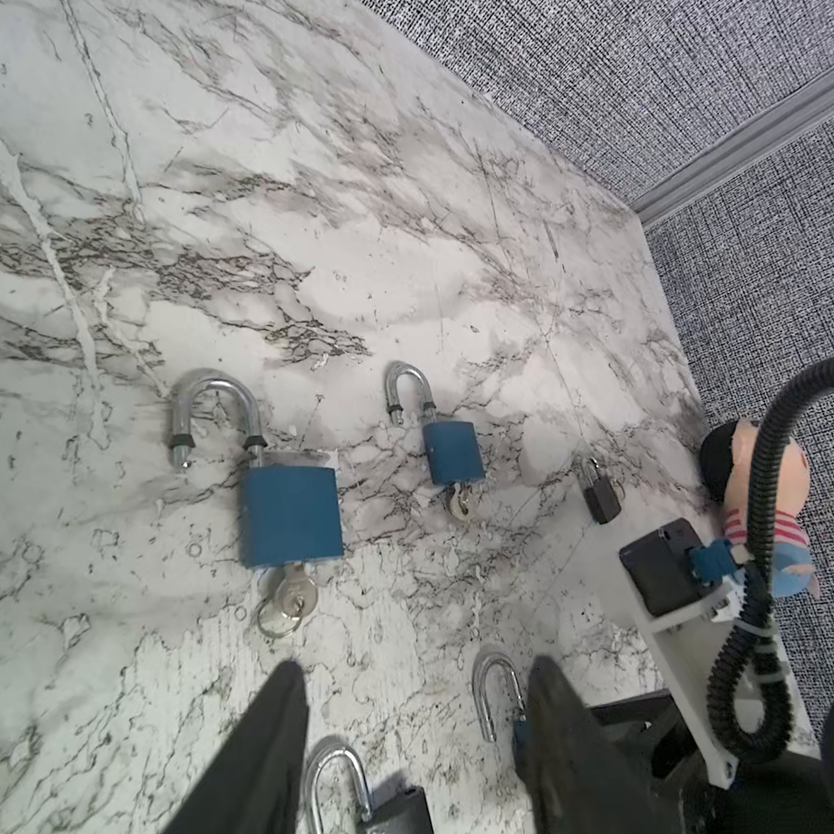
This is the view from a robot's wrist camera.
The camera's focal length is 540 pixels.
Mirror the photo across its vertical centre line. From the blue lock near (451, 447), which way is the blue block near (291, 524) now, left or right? right
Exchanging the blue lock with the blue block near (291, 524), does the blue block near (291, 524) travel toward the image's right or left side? right
